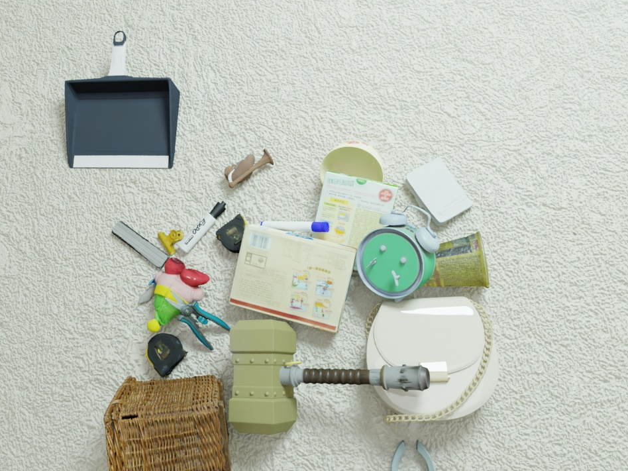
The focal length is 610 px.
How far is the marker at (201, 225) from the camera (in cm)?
120.3
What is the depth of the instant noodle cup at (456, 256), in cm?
106.6
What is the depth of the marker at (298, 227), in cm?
114.0
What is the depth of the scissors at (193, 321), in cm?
113.6
